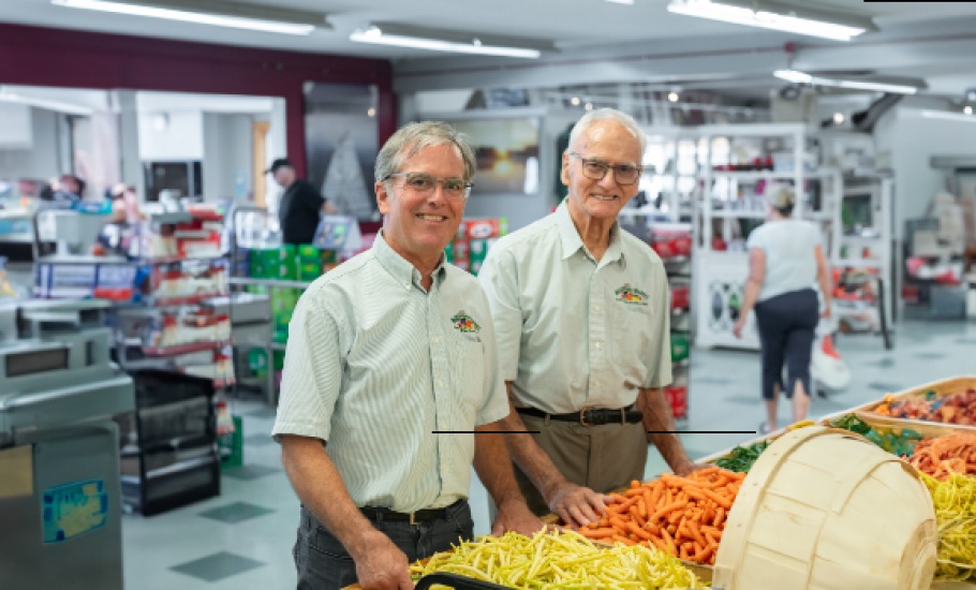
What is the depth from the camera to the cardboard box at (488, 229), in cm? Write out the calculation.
Opposite edges: (465, 230), (507, 227)
Actual span parallel to the image plane ≈ 33.8 cm
Span in the image = √((507 − 465)² + (230 − 227)²) = 42 px
Focal length ≈ 1120 px
Distance from the camera = focal length × actual span / span in the image = 1120 × 33.8 / 42 = 901.3 cm
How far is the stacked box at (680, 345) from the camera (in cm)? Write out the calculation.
Opposite edges: (677, 331), (677, 362)
Actual span parallel to the image plane ≈ 22.9 cm
Span in the image = 362 − 331 = 31 px
Distance from the camera = focal length × actual span / span in the image = 1120 × 22.9 / 31 = 827.4 cm
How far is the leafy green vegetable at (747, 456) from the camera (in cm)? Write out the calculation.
Opposite edges: (715, 464), (772, 441)
Actual span parallel to the image plane ≈ 20.7 cm
Span in the image = √((772 − 715)² + (464 − 441)²) = 61 px
Distance from the camera = focal length × actual span / span in the image = 1120 × 20.7 / 61 = 380.1 cm
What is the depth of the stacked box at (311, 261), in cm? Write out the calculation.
Opposite edges: (309, 244), (310, 281)
Actual span parallel to the image plane ≈ 31.3 cm
Span in the image = √((310 − 309)² + (281 − 244)²) = 37 px
Distance from the camera = focal length × actual span / span in the image = 1120 × 31.3 / 37 = 947.5 cm
